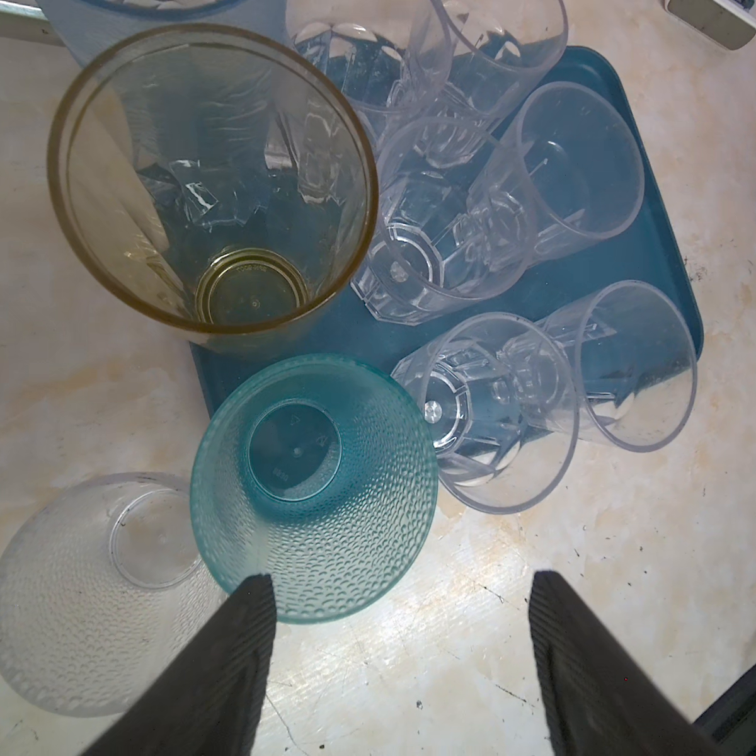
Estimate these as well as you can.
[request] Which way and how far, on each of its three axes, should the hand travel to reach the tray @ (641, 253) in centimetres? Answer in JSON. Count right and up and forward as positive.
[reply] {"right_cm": 21, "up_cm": 0, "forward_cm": 30}
